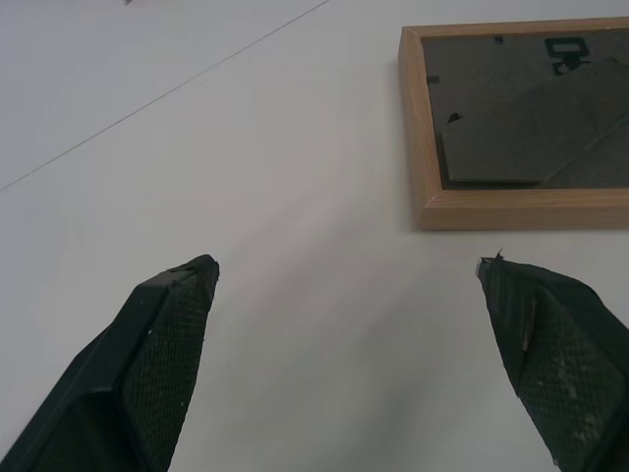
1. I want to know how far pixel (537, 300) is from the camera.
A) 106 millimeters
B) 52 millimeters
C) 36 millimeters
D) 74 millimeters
D)
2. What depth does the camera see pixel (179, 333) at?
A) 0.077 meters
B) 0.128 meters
A)
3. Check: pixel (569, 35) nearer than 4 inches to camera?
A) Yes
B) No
B)
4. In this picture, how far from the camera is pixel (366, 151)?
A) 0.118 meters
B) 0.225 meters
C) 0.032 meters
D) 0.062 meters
B)
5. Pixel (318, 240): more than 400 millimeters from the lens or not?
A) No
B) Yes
A)
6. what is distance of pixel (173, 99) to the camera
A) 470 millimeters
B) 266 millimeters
B)
